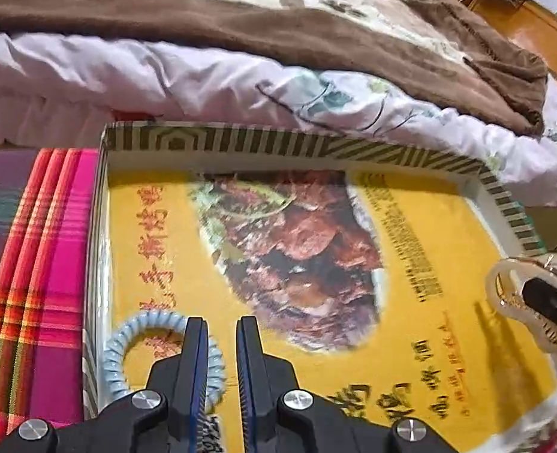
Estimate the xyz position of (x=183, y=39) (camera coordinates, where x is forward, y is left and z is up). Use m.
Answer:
(0.464, 0.127, 0.267)

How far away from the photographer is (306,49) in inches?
21.51

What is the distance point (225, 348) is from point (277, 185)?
12.0cm

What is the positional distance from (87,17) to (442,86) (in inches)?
27.36

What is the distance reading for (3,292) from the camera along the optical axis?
0.475 ft

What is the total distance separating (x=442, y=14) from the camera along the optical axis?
1.273 m

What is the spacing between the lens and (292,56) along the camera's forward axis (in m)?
0.523

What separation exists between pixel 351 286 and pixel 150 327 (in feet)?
0.372

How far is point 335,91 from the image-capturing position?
19.51 inches

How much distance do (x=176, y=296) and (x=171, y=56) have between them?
374 millimetres

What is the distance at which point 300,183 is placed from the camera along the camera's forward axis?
0.255 metres

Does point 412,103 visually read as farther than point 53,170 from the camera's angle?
Yes

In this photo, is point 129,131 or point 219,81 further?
point 219,81

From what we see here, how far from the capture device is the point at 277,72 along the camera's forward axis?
474 millimetres

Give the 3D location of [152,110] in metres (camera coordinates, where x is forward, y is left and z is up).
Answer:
(0.436, 0.158, 0.150)

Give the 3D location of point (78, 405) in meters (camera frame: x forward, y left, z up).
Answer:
(0.128, 0.083, -0.078)

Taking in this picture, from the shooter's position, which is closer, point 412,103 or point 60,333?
point 60,333

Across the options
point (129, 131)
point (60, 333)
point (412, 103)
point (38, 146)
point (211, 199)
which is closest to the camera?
point (60, 333)

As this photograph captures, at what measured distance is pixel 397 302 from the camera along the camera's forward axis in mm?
211

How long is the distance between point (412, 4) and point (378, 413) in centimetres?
165.8

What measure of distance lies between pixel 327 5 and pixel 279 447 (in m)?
1.023

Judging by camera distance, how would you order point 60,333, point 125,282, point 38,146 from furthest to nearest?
point 38,146, point 125,282, point 60,333

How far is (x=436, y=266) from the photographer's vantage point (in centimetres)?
24.3
